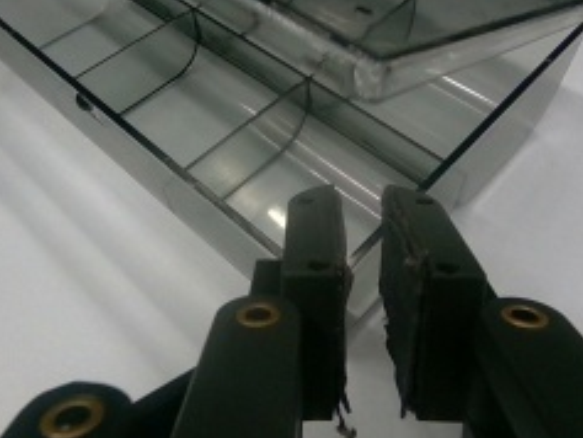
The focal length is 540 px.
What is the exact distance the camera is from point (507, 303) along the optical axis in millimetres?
72

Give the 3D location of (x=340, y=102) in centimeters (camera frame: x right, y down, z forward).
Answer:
(1.6, -3.8, 17.4)

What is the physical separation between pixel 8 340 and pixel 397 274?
0.411 feet

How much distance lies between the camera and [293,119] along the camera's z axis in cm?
19.4

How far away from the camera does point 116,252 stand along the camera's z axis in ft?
0.566

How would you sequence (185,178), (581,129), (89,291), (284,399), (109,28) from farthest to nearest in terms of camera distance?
(109,28)
(581,129)
(89,291)
(185,178)
(284,399)

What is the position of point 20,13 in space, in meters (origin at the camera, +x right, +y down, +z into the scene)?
(-0.108, -0.082, 0.214)

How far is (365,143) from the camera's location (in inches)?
7.04

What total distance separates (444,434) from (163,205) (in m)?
0.111

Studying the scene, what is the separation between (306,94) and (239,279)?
0.067 metres

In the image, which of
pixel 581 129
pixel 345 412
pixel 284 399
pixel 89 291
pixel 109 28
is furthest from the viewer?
pixel 109 28

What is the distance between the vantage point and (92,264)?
17.0cm

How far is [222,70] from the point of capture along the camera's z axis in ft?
0.694

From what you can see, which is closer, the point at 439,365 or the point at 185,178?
the point at 439,365

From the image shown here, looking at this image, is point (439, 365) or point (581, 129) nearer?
point (439, 365)

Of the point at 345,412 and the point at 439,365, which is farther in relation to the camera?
the point at 345,412

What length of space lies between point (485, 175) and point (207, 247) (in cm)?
9.2

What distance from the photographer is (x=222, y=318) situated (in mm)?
72

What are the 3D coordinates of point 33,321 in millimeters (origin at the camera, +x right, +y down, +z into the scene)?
(-76, 30, 161)

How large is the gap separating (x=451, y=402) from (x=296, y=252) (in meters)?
0.032

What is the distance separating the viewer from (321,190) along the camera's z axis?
0.103 m

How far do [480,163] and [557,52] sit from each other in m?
0.037

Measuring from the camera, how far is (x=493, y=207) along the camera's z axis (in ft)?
0.573
